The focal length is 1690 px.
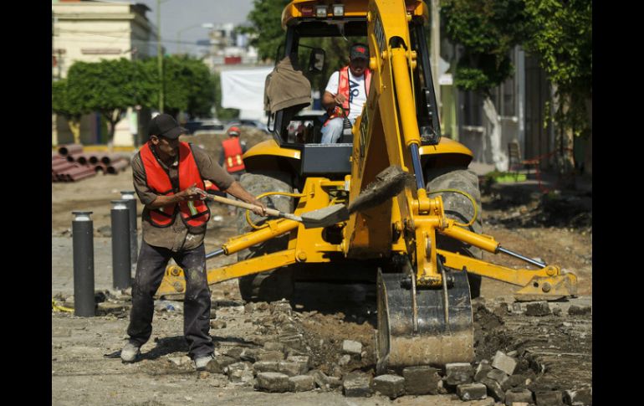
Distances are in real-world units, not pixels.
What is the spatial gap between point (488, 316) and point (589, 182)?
2503 cm

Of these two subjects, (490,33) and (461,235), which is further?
(490,33)

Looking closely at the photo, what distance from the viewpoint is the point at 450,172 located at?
50.6 feet

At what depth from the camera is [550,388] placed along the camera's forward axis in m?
10.4

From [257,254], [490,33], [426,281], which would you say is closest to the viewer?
[426,281]

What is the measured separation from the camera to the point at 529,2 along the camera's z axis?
26.4m

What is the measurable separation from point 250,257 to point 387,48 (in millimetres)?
4990

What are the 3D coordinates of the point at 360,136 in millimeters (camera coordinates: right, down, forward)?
(291, -511, 12912)

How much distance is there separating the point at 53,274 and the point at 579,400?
1218cm

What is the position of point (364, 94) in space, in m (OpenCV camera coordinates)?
(0.38, -0.98, 15.19)

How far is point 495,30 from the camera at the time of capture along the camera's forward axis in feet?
132

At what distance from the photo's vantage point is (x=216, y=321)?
15241 mm

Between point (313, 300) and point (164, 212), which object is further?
point (313, 300)

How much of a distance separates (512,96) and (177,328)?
140ft

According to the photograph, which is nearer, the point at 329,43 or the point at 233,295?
the point at 233,295

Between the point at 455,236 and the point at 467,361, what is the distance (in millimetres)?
2526

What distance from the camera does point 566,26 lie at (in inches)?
988

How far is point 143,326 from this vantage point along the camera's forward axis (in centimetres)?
1293

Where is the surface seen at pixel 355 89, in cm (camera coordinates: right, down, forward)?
(30, -102, 1521)

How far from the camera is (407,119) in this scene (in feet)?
34.7

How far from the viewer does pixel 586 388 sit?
1019cm

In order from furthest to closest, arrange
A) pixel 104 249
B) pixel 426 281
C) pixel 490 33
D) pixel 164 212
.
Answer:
1. pixel 490 33
2. pixel 104 249
3. pixel 164 212
4. pixel 426 281

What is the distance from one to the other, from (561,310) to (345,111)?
2658 mm
